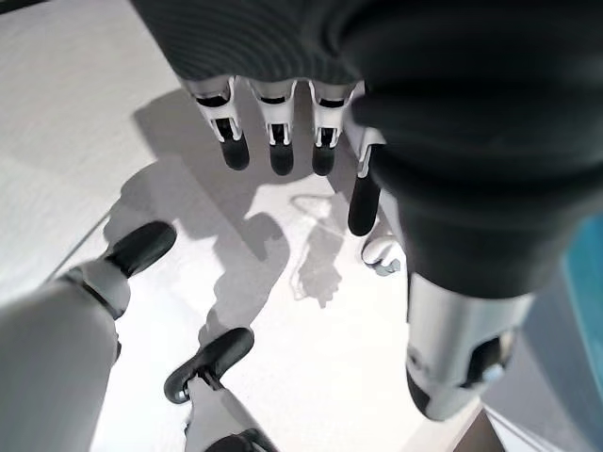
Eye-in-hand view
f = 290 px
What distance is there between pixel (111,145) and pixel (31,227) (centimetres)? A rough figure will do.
21
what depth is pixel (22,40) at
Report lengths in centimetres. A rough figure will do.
51
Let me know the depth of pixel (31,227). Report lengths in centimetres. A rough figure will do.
54
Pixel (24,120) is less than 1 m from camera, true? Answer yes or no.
yes
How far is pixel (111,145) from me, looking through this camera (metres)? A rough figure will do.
0.58
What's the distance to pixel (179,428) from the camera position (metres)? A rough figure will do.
0.68
